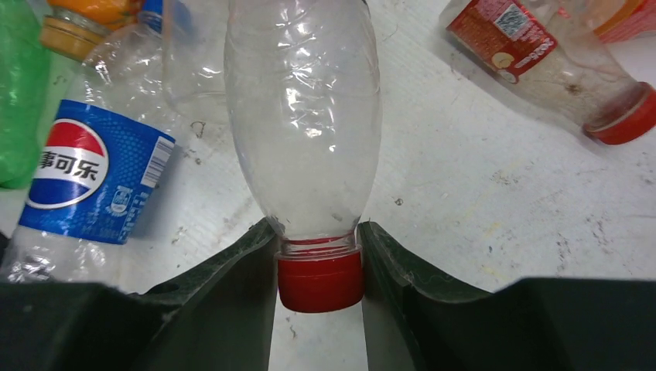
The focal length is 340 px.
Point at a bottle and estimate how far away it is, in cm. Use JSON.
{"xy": [302, 58], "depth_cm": 11.1}
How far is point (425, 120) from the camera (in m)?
0.244
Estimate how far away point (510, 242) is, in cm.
23.4
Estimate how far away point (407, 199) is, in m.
0.238
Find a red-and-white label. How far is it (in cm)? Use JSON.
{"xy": [495, 26], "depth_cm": 19.7}
